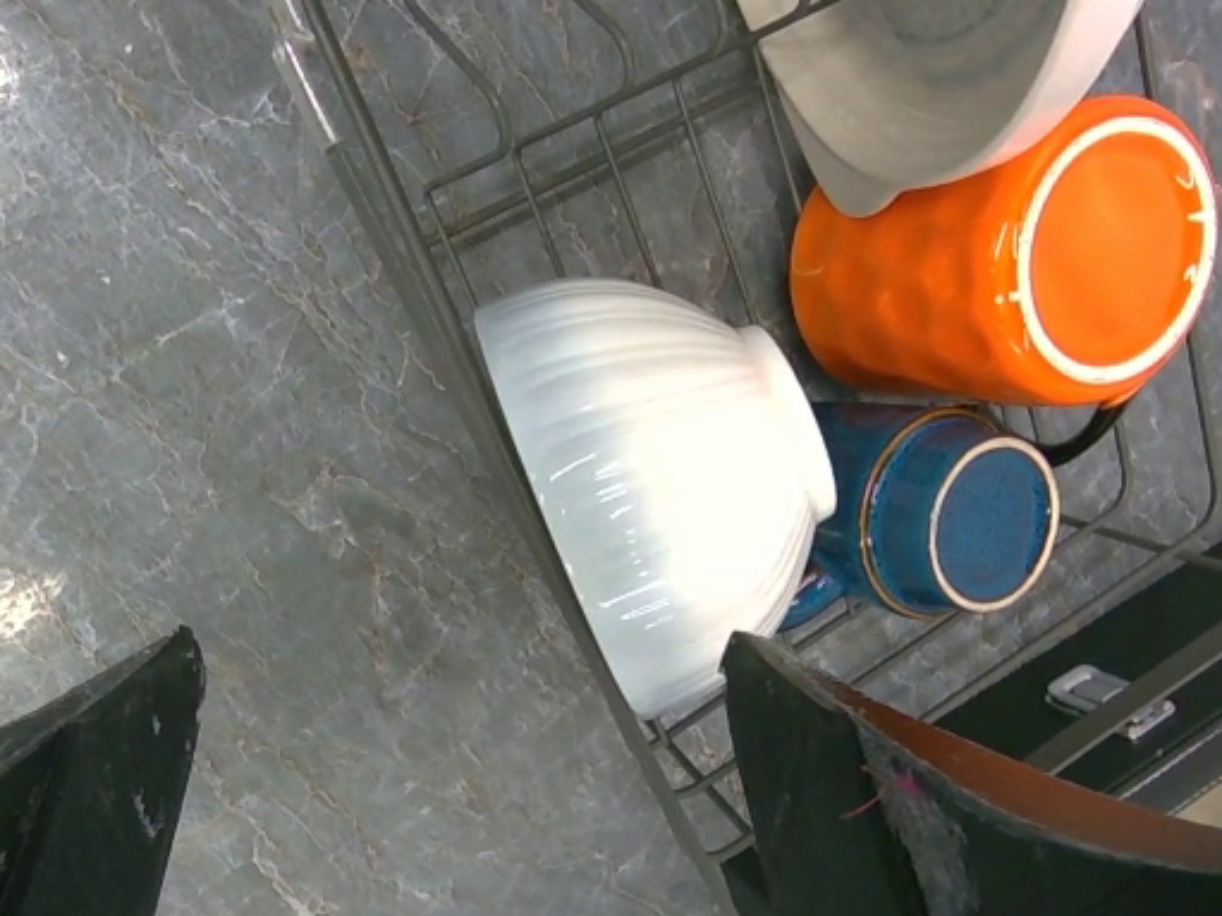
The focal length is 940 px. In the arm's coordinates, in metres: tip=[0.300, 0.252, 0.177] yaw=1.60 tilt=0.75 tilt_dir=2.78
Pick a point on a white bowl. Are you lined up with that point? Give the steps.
White bowl: pixel (666, 438)
Spot straight below the gripper: (293, 511)
Gap right in the image ~ 0.061 m
Gap up in the image ~ 0.030 m
Image right, in the arm's axes = (cos(yaw), sin(yaw)) = (cos(1.60), sin(1.60)) = (-0.029, 1.000)
Image up, in the arm's axes = (-sin(yaw), cos(yaw)) = (-1.000, -0.029)
Move = gap right * image right + gap up * image up = 0.061 * (-0.029, 1.000) + 0.030 * (-1.000, -0.029) = (-0.032, 0.060) m
Goal = tip + move = (0.300, 0.252) + (-0.032, 0.060) = (0.268, 0.312) m
Distance to move = sqrt((-0.032)**2 + 0.060**2) = 0.068 m
Lined up (within 0.02 m)? 0.068 >= 0.02, so no
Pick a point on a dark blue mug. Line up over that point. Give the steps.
Dark blue mug: pixel (943, 527)
Spot straight below the gripper: (293, 511)
Gap right in the image ~ 0.160 m
Gap up in the image ~ 0.001 m
Image right, in the arm's axes = (cos(yaw), sin(yaw)) = (cos(1.60), sin(1.60)) = (-0.029, 1.000)
Image up, in the arm's axes = (-sin(yaw), cos(yaw)) = (-1.000, -0.029)
Move = gap right * image right + gap up * image up = 0.160 * (-0.029, 1.000) + 0.001 * (-1.000, -0.029) = (-0.006, 0.160) m
Goal = tip + move = (0.300, 0.252) + (-0.006, 0.160) = (0.294, 0.412) m
Distance to move = sqrt((-0.006)**2 + 0.160**2) = 0.160 m
Already lined up (within 0.02 m)? 0.160 >= 0.02, so no
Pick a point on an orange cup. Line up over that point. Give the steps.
Orange cup: pixel (1043, 278)
Spot straight below the gripper: (293, 511)
Gap right in the image ~ 0.181 m
Gap up in the image ~ 0.069 m
Image right, in the arm's axes = (cos(yaw), sin(yaw)) = (cos(1.60), sin(1.60)) = (-0.029, 1.000)
Image up, in the arm's axes = (-sin(yaw), cos(yaw)) = (-1.000, -0.029)
Move = gap right * image right + gap up * image up = 0.181 * (-0.029, 1.000) + 0.069 * (-1.000, -0.029) = (-0.074, 0.179) m
Goal = tip + move = (0.300, 0.252) + (-0.074, 0.179) = (0.226, 0.431) m
Distance to move = sqrt((-0.074)**2 + 0.179**2) = 0.194 m
Already lined up (within 0.02 m)? 0.194 >= 0.02, so no
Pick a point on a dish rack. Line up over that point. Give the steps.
Dish rack: pixel (555, 194)
Spot straight below the gripper: (293, 511)
Gap right in the image ~ 0.087 m
Gap up in the image ~ 0.101 m
Image right, in the arm's axes = (cos(yaw), sin(yaw)) = (cos(1.60), sin(1.60)) = (-0.029, 1.000)
Image up, in the arm's axes = (-sin(yaw), cos(yaw)) = (-1.000, -0.029)
Move = gap right * image right + gap up * image up = 0.087 * (-0.029, 1.000) + 0.101 * (-1.000, -0.029) = (-0.104, 0.084) m
Goal = tip + move = (0.300, 0.252) + (-0.104, 0.084) = (0.196, 0.336) m
Distance to move = sqrt((-0.104)**2 + 0.084**2) = 0.134 m
Already lined up (within 0.02 m)? 0.134 >= 0.02, so no
